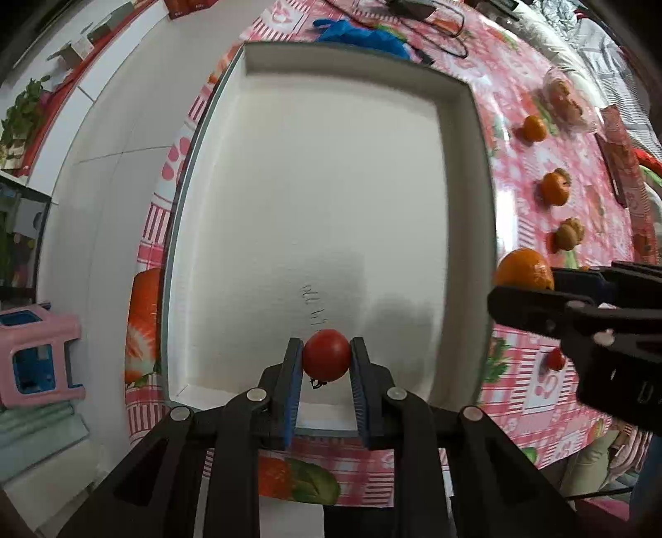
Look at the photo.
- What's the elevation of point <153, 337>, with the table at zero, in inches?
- Approximately 0.7 inches.
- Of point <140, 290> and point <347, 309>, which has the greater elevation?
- Point <140, 290>.
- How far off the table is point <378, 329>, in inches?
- Approximately 0.0 inches.
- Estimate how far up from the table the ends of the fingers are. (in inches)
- Approximately 1.6 inches.
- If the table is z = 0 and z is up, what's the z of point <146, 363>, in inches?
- Approximately 0.7 inches.
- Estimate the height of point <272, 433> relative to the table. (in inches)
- Approximately 4.1 inches.
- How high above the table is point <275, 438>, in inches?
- Approximately 4.1 inches.
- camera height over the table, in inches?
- Approximately 6.8 inches.
